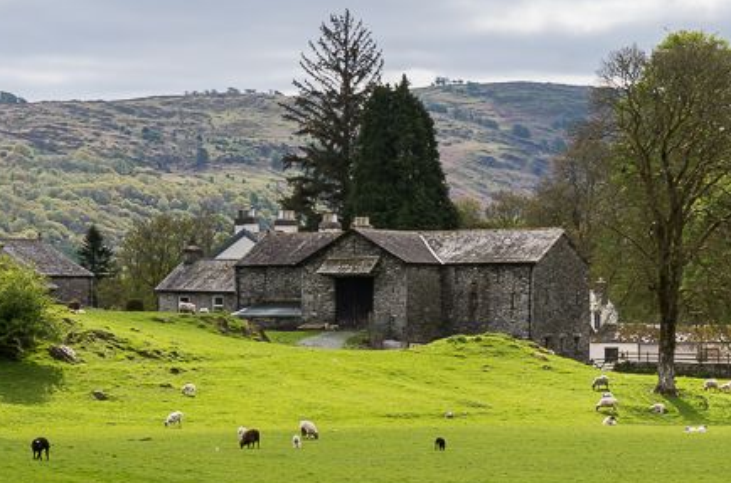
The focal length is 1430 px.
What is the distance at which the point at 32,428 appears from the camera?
5113cm

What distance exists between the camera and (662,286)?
7475cm

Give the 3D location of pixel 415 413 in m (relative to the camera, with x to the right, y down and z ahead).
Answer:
(2.20, 7.59, 63.03)

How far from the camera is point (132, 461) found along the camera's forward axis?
39573mm

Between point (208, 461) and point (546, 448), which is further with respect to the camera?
point (546, 448)

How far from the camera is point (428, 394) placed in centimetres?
6924

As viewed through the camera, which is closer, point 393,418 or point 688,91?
point 393,418

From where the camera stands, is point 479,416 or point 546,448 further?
point 479,416

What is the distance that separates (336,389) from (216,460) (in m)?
27.0

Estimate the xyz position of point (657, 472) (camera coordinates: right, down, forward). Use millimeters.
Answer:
(8602, 6792, 41898)

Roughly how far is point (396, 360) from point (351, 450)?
32.8 metres

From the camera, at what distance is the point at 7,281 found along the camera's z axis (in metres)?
65.5

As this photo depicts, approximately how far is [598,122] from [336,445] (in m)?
36.3

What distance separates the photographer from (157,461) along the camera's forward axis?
131 feet

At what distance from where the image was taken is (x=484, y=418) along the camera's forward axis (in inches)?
2476

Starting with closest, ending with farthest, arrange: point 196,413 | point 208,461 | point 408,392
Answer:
point 208,461
point 196,413
point 408,392

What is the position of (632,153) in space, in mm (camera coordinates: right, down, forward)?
(14674, -4810, 78062)

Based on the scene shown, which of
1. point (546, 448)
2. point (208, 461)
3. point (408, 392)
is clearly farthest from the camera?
point (408, 392)

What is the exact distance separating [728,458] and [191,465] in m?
17.9

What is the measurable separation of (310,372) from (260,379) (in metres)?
4.05

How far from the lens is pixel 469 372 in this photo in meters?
77.6

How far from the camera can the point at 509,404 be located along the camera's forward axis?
68.3m

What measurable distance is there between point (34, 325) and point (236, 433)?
59.3 feet
